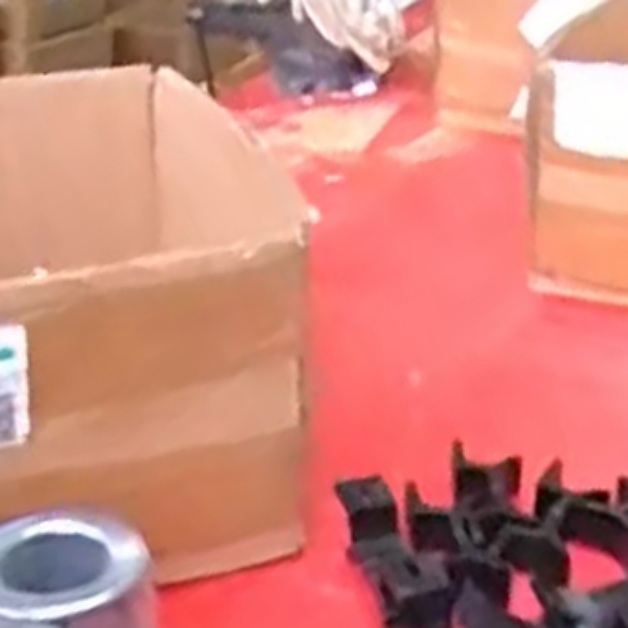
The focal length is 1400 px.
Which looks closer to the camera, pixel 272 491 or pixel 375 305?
pixel 272 491

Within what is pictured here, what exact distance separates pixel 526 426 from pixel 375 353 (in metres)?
0.138

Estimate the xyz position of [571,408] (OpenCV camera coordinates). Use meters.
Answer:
(0.158, 0.058, 0.864)

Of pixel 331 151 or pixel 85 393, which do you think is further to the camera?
pixel 331 151

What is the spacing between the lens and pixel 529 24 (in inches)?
50.56

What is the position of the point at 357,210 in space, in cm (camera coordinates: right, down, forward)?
(3.8, -9.1, 121.8)

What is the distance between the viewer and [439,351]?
0.968 m

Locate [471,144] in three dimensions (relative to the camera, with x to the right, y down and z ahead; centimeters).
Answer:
(15.1, -16.3, 133.7)

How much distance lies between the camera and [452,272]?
107.5cm

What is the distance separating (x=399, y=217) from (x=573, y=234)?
0.775 feet

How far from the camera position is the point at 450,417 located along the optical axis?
35.27 inches

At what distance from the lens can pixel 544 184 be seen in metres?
0.986

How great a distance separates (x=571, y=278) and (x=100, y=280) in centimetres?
48.3

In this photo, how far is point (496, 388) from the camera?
0.921 meters

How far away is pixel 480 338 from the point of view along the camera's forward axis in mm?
980

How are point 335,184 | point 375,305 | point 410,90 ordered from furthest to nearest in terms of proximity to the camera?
point 410,90, point 335,184, point 375,305

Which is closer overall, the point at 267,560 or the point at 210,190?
the point at 267,560

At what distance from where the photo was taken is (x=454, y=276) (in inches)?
41.88

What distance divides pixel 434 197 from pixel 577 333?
29.8 centimetres

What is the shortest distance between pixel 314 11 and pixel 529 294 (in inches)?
23.95

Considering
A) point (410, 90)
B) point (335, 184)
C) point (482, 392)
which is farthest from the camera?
point (410, 90)

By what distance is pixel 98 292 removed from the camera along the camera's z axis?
62.4 centimetres

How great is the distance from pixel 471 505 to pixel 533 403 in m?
0.174
